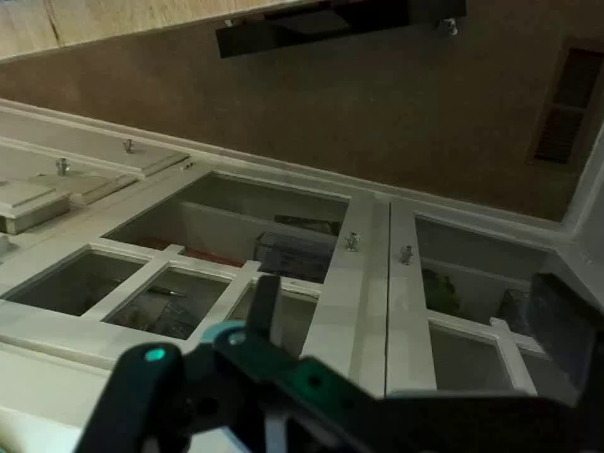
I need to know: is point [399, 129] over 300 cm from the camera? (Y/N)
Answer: N.
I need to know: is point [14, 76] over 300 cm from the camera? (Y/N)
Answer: N.
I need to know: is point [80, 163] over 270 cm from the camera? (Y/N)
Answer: N.
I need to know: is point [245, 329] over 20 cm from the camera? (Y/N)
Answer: N.
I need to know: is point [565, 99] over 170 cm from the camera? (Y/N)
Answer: N.
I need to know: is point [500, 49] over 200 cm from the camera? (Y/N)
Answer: N.
